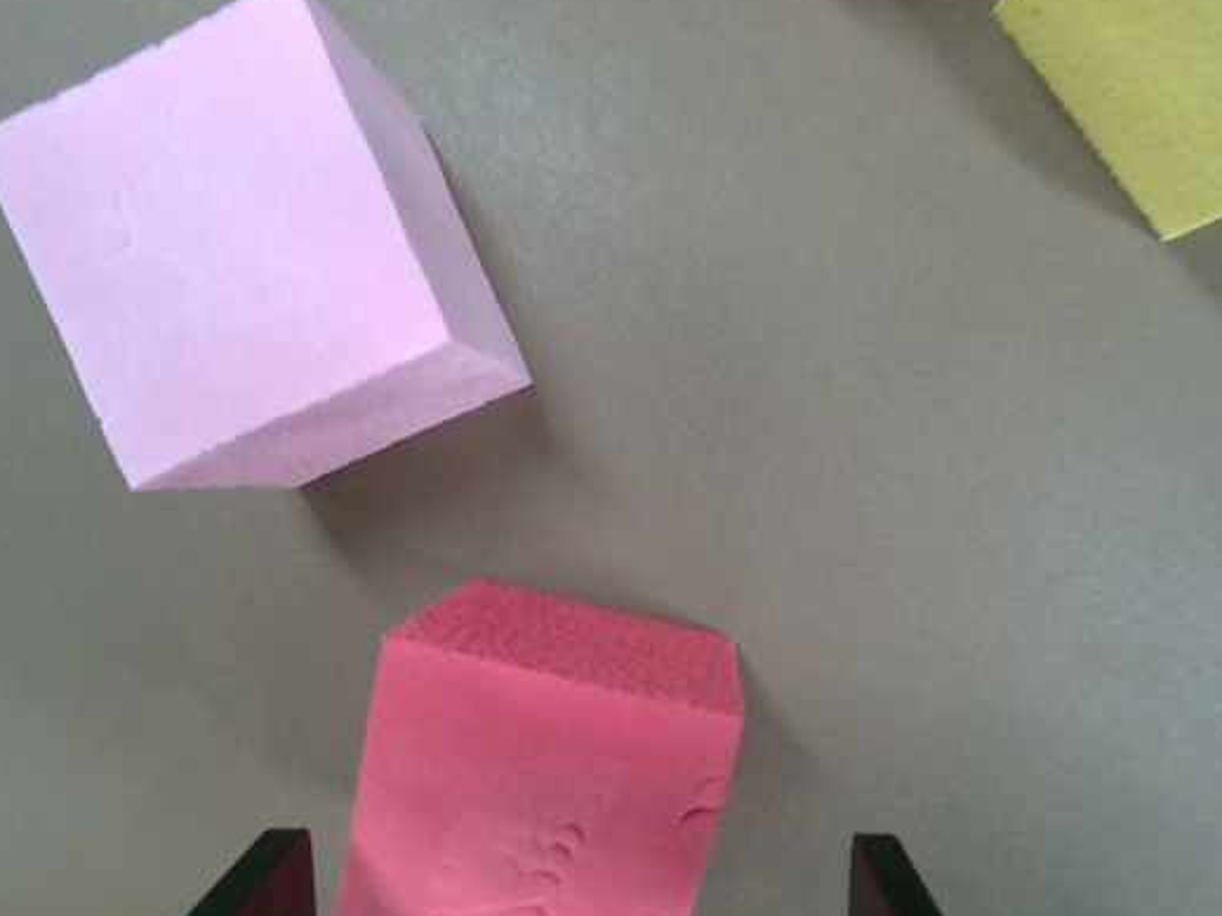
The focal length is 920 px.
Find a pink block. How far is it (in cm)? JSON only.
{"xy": [549, 754], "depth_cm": 14.8}
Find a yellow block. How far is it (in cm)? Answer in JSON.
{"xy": [1220, 83], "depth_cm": 15.0}
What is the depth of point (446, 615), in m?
0.170
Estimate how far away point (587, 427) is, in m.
0.201
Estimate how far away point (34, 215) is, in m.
0.143
